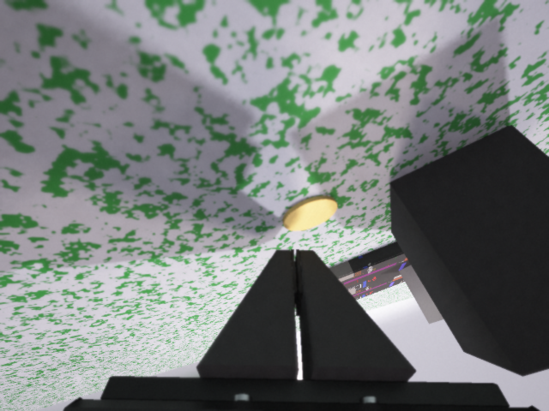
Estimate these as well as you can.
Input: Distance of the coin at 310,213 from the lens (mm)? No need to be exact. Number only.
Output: 108
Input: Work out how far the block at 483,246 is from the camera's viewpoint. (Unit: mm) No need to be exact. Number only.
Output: 89
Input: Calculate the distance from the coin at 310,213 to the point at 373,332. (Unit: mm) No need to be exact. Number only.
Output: 48
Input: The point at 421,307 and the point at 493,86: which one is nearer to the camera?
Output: point at 493,86
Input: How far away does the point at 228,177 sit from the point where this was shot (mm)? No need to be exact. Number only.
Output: 77
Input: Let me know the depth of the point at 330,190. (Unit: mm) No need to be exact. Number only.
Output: 101
